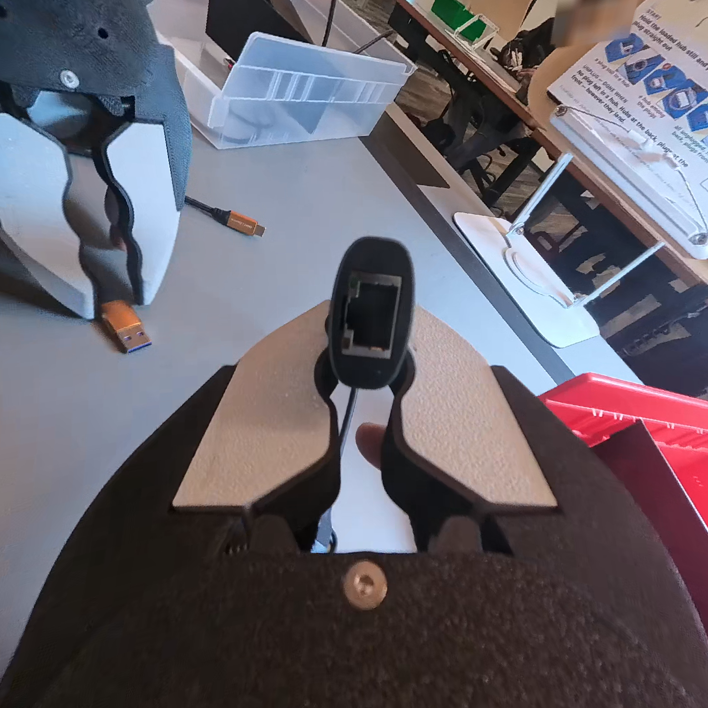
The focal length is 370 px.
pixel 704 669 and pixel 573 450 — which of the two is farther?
pixel 573 450

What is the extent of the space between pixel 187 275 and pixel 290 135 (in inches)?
9.18

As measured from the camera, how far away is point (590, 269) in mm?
2110

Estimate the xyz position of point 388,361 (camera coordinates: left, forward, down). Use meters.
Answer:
(-0.007, 0.075, 0.001)

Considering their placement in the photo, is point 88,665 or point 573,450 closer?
point 88,665

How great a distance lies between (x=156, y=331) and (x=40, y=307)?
2.03 inches

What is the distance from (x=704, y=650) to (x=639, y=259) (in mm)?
453

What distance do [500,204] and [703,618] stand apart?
3176mm

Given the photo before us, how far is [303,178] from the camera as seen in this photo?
1.192ft

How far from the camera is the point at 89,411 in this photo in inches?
6.81

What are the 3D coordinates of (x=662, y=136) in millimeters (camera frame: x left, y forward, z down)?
(-303, 333, -213)

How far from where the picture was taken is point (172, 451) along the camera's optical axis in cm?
7.5

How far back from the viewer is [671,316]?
105.2cm

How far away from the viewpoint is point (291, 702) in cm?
4.3

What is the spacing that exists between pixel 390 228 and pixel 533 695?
1.281ft

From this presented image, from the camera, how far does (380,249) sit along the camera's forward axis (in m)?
0.07

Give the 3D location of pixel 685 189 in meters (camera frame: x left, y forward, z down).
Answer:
(-0.313, 0.323, -0.156)

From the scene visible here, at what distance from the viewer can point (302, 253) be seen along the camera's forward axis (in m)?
0.30

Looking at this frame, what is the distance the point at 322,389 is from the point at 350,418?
0.472 feet

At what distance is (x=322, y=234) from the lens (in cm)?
32.7
